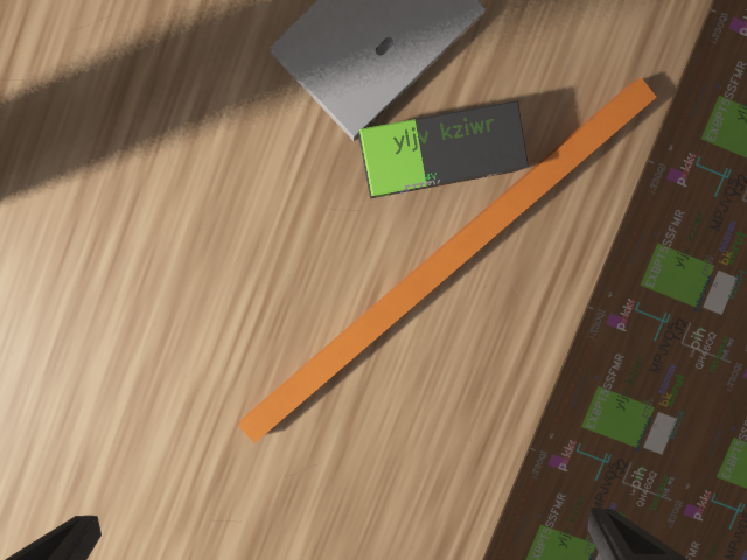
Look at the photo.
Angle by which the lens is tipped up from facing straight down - 5°
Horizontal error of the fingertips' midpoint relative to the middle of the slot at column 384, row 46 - 156 mm
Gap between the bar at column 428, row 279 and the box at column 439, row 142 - 4 mm
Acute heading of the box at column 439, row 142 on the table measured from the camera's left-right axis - 11°
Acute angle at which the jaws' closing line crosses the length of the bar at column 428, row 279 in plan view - 40°
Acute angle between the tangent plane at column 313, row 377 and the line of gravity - 90°
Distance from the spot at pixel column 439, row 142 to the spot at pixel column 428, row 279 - 71 mm
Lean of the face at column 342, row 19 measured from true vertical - 90°
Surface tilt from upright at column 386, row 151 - 90°
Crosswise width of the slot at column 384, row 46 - 5 mm
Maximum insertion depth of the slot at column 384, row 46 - 5 mm
